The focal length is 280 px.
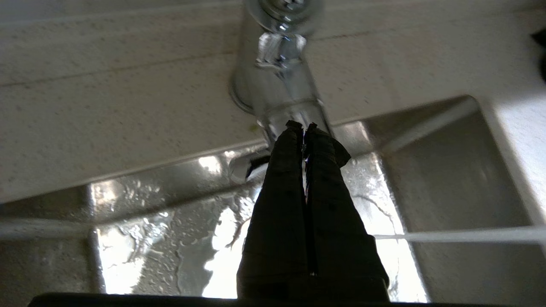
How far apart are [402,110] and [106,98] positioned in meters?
0.278

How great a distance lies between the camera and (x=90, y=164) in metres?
0.219

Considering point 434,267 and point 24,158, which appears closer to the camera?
point 24,158

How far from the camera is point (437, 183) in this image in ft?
1.297

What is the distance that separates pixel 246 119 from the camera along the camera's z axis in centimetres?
24.6

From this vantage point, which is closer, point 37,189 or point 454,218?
point 37,189

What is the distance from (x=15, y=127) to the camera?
0.213 m

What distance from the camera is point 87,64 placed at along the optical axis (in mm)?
227

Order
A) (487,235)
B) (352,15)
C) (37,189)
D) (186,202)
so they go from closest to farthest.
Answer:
(37,189) < (352,15) < (487,235) < (186,202)

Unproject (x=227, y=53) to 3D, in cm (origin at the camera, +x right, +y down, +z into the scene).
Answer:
(-4.4, -9.6, 25.1)

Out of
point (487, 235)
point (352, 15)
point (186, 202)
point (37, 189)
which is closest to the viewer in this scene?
point (37, 189)

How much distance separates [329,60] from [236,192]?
0.256 metres

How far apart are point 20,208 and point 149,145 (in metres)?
0.114

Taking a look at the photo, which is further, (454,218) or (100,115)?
(454,218)

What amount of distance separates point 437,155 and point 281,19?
0.327m

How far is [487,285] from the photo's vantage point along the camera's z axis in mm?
358

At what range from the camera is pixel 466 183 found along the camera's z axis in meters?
0.355

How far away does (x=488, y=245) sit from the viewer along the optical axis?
1.133 feet

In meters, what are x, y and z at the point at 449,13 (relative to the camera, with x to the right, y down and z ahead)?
(0.188, -0.156, 0.297)

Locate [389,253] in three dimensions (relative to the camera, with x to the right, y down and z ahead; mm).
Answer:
(191, 160, 462)

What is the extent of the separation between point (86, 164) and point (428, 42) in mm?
357

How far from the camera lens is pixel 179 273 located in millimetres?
412

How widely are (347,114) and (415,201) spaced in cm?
25.5
